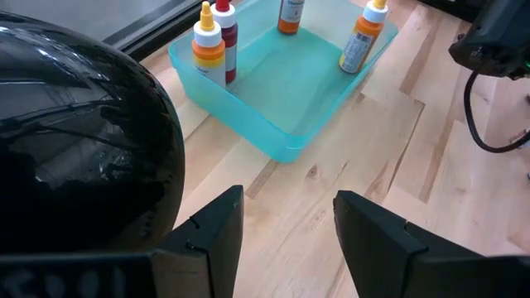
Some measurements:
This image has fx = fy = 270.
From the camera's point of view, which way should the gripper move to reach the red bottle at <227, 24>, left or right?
left
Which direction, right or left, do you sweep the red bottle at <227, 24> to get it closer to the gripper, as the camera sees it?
right
